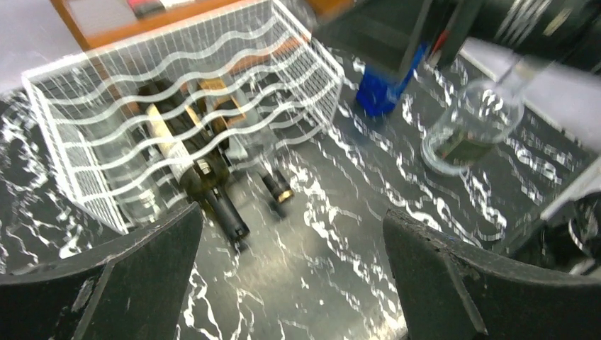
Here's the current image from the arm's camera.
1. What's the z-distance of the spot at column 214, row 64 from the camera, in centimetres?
51.8 cm.
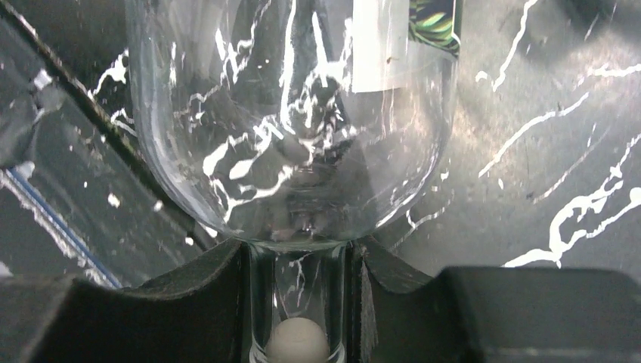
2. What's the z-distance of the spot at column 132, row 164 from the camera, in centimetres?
18.3 cm.
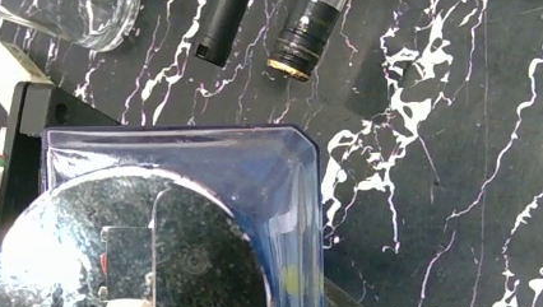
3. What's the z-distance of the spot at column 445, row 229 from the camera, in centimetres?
33.8 cm.
